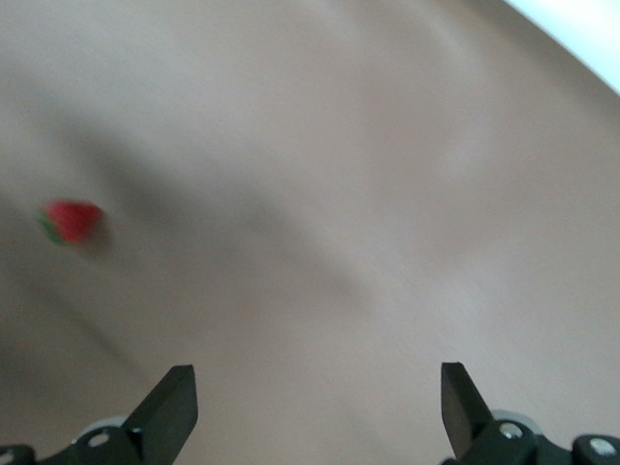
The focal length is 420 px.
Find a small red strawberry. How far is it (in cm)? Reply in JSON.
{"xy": [68, 221], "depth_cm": 30.5}
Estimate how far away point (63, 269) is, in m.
0.312
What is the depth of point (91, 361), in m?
0.307
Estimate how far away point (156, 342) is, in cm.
31.0
